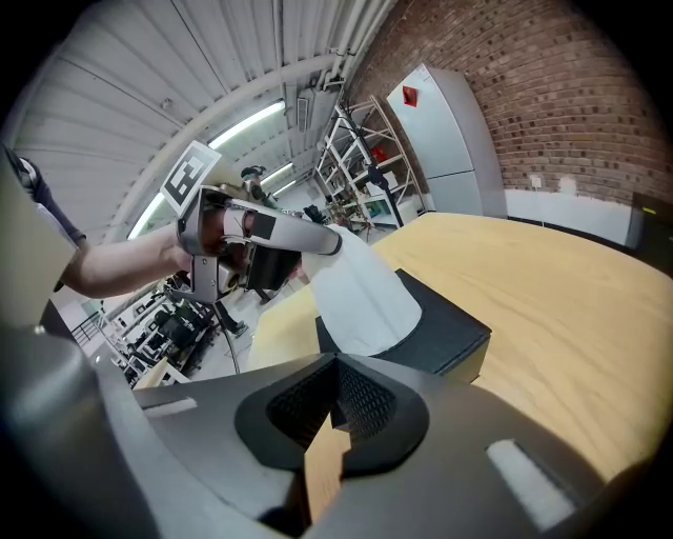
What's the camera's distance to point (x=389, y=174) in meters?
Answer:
2.16
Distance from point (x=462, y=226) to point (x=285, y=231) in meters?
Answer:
0.37
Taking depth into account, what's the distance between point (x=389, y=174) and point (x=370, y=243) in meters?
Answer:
1.15
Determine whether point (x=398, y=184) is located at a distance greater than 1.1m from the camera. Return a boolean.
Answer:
true
